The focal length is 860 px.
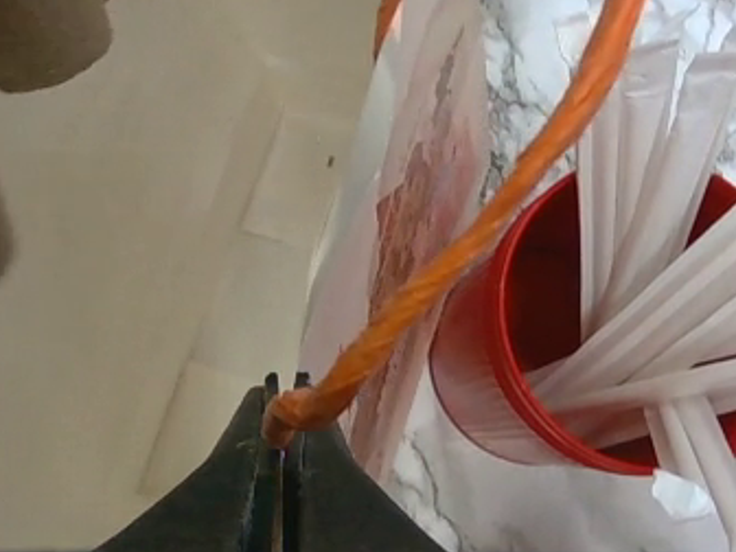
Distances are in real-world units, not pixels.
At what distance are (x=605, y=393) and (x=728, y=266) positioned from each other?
75mm

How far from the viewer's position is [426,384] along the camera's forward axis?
1.403ft

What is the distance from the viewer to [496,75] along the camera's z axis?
462mm

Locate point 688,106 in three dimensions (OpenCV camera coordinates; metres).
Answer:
(0.092, -0.049, 0.253)

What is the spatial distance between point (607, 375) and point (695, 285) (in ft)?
0.19

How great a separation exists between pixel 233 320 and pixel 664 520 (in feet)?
0.76

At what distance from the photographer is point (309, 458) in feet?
0.35

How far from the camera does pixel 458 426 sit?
0.41 metres

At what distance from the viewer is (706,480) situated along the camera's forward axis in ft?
0.83

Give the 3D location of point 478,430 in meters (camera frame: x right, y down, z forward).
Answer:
(0.049, 0.069, 0.385)

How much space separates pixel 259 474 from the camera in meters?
0.10

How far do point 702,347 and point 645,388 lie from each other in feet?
0.09

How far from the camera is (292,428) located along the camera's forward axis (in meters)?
0.12

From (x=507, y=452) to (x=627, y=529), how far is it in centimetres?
8.1

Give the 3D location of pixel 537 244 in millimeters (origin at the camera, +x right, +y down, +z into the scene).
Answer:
(68, -13, 353)

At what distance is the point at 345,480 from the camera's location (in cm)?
10.0

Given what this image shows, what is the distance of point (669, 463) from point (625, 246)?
7.6cm

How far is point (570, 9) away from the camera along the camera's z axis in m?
0.47
